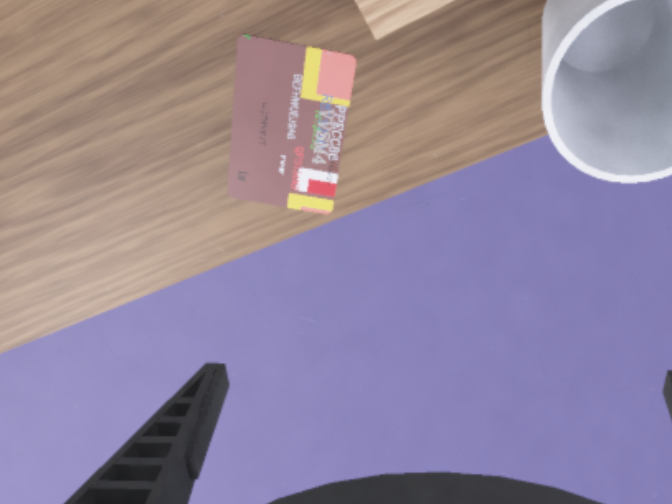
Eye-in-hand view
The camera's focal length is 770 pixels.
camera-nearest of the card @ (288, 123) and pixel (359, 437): the card @ (288, 123)
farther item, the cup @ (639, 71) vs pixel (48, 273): pixel (48, 273)
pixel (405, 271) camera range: 16.6 in
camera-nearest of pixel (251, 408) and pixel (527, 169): pixel (527, 169)
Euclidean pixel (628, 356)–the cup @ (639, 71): 7.3 in
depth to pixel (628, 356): 17.4 in
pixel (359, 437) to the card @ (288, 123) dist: 8.8 in
